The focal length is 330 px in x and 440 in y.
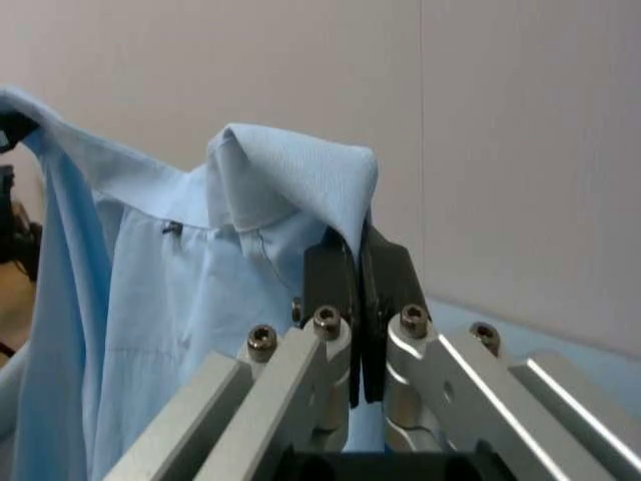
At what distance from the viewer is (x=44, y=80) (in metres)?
1.167

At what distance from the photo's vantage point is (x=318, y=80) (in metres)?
0.730

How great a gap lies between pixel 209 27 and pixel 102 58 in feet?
1.414

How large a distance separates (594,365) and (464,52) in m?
0.431

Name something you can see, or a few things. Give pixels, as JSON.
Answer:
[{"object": "fabric", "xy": [290, 181]}]

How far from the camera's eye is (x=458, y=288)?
660 mm

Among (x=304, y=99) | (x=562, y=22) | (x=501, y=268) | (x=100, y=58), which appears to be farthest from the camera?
(x=100, y=58)

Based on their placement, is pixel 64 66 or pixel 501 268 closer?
pixel 501 268

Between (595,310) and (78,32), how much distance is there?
1479 millimetres

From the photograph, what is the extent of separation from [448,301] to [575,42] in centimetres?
39.2

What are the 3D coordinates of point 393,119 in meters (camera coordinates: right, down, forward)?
(0.151, -0.181, 0.649)

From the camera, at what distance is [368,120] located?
683mm

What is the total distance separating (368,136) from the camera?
27.32 inches

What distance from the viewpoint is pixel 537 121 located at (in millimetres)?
498

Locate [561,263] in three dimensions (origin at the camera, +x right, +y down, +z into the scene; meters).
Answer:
(0.403, 0.028, 0.530)

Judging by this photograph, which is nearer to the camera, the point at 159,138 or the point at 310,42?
the point at 310,42

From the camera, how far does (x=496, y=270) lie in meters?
0.602

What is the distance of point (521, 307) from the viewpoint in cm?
59.1
